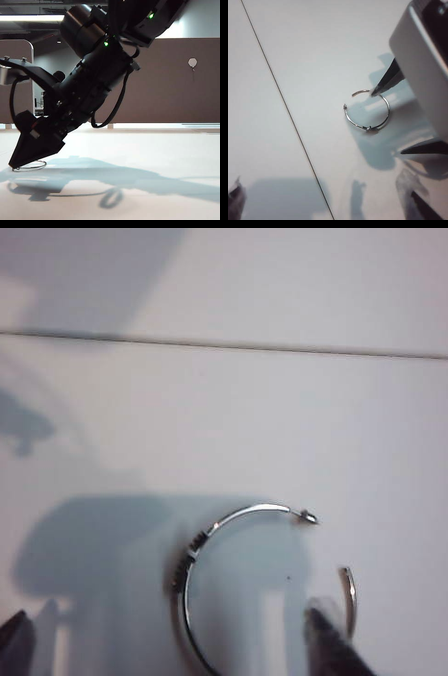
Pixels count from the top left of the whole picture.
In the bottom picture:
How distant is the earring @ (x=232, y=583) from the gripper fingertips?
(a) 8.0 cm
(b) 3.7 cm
(b)
